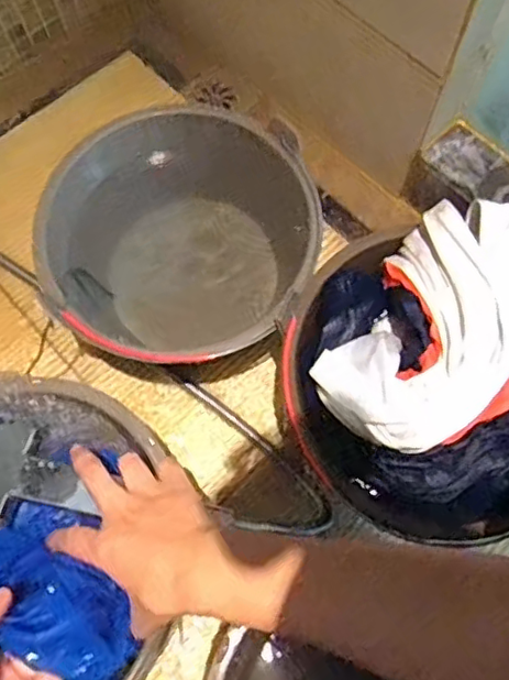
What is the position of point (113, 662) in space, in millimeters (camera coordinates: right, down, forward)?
(-100, 230, 506)

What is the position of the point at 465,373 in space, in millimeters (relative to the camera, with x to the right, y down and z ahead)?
(169, 26, 509)

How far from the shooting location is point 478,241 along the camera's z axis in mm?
543

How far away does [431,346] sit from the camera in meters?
0.513

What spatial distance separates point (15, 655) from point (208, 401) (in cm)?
33.7

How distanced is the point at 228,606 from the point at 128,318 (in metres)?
0.396

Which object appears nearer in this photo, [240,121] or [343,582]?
[343,582]

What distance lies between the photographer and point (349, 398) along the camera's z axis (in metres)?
0.521

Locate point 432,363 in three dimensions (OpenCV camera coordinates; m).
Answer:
(0.143, 0.018, 0.512)

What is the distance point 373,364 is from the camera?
0.528 m

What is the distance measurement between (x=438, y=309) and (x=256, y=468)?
1.006ft

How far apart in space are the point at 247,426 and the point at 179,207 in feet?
0.917

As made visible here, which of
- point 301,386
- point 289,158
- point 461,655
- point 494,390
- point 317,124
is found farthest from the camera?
point 317,124

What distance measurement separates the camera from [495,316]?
504 millimetres

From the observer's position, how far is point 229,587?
41.6cm

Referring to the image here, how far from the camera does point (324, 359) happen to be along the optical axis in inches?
21.05

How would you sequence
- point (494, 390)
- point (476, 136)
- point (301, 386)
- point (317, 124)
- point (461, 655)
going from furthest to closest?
point (317, 124) → point (476, 136) → point (301, 386) → point (494, 390) → point (461, 655)

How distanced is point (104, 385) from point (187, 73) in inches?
20.12

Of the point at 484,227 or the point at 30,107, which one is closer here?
the point at 484,227

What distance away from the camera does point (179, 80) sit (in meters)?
0.973

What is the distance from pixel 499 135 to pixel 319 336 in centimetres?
36.8

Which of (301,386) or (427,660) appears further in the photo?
(301,386)

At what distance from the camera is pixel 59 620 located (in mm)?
480
